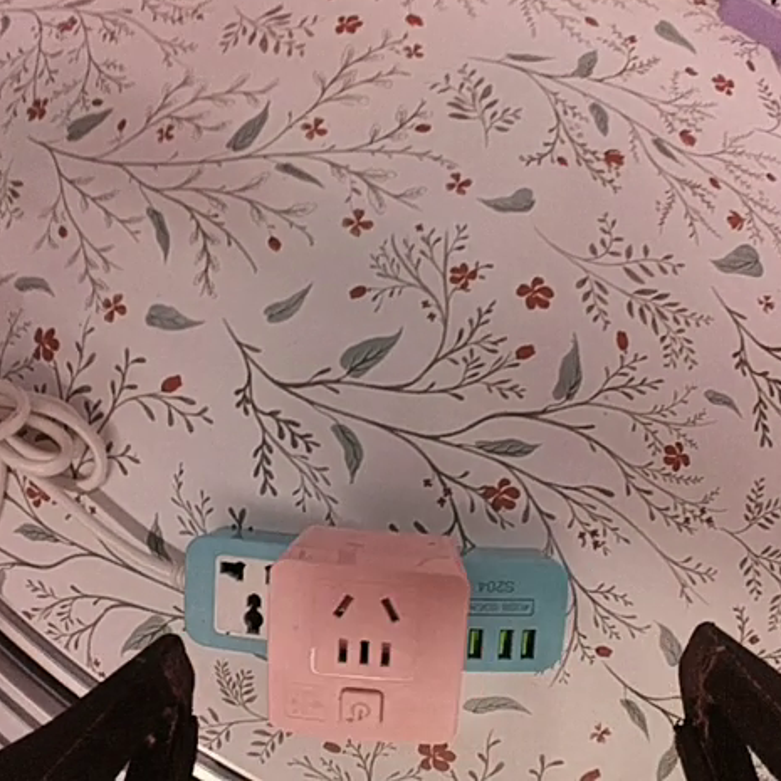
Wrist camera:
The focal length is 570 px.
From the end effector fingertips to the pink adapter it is 6.7 cm.
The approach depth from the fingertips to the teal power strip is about 9.3 cm.
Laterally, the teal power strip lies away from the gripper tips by 3.5 cm right.
